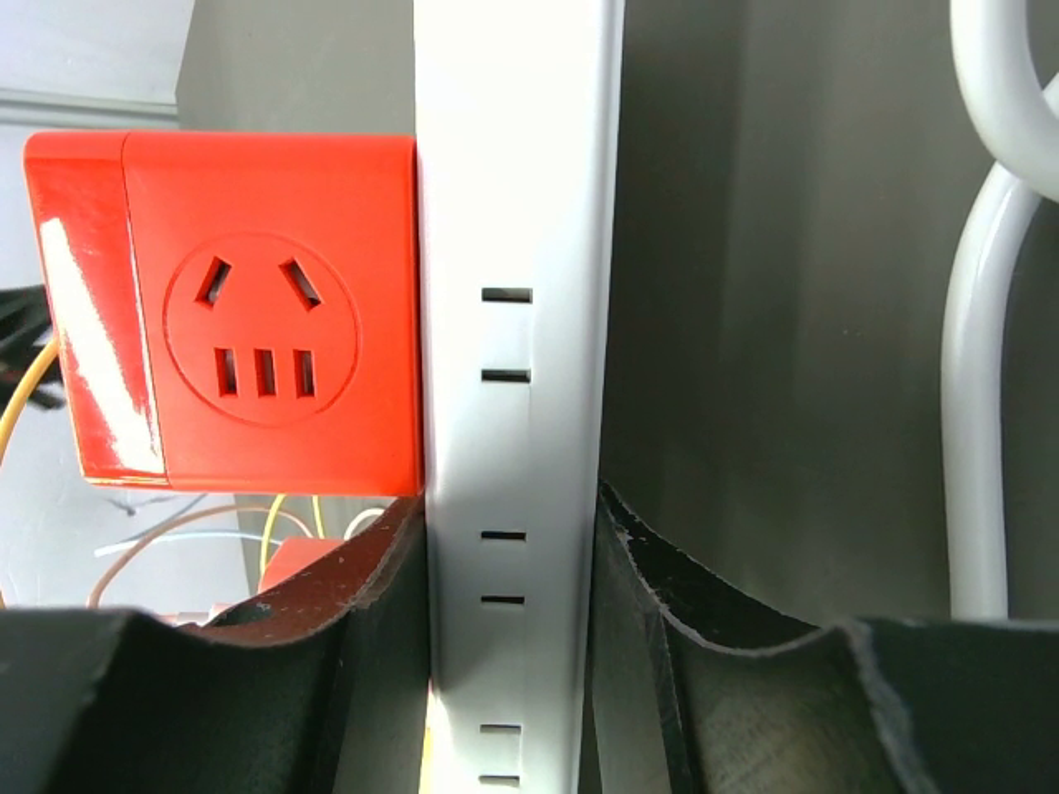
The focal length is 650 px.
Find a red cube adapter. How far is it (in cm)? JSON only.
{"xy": [249, 315], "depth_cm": 10.4}
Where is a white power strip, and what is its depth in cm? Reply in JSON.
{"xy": [513, 414], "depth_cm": 10.7}
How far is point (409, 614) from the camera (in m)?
0.098
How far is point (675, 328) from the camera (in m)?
0.149
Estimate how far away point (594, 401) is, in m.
0.107
